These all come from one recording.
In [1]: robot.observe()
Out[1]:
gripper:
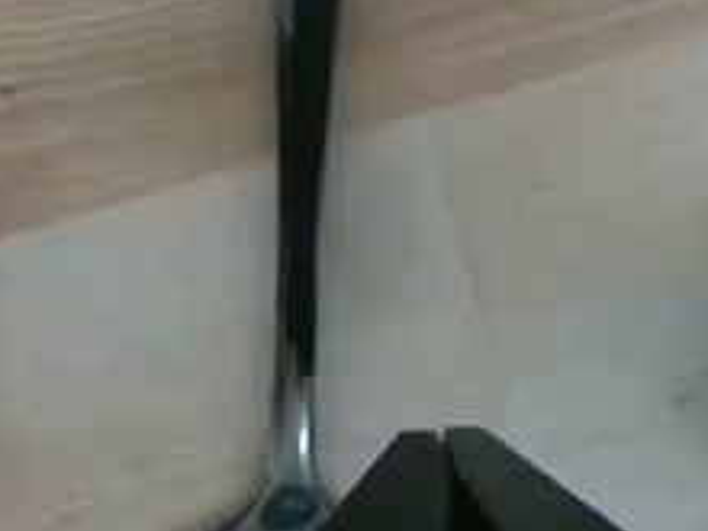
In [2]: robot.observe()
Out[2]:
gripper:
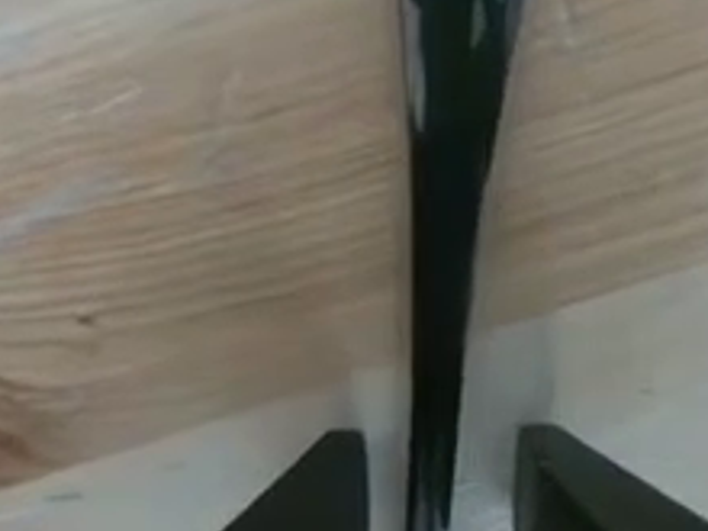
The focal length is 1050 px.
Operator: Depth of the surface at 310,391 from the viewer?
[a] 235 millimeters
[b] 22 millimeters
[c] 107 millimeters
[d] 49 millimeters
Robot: [c]
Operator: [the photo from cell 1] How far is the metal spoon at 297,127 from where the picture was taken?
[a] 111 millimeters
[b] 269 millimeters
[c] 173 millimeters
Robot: [a]
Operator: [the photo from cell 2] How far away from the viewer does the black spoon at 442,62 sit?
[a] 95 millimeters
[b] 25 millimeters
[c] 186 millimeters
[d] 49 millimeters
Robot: [a]
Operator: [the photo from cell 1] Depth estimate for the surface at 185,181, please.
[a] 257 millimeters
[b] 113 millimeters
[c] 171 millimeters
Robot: [b]
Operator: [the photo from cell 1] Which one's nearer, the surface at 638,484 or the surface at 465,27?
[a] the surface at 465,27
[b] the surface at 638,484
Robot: [a]
